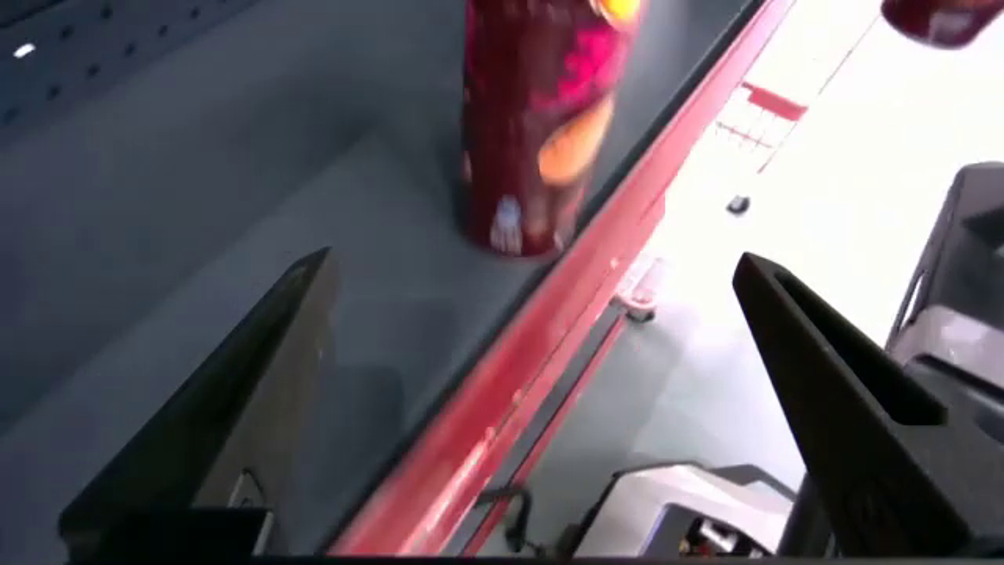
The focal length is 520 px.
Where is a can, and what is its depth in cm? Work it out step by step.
Pixel: (534, 127)
Edge pixels: (463, 124), (607, 129)
Apparent size = √((607 - 463)² + (129 - 124)²) = 144 px
Physical size ≈ 6.0 cm
Distance from the camera = focal length · physical size / apparent size = 520 · 6.0 / 144 = 21.7 cm
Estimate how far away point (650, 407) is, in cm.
119.3
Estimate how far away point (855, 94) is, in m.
1.757
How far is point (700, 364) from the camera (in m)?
1.261
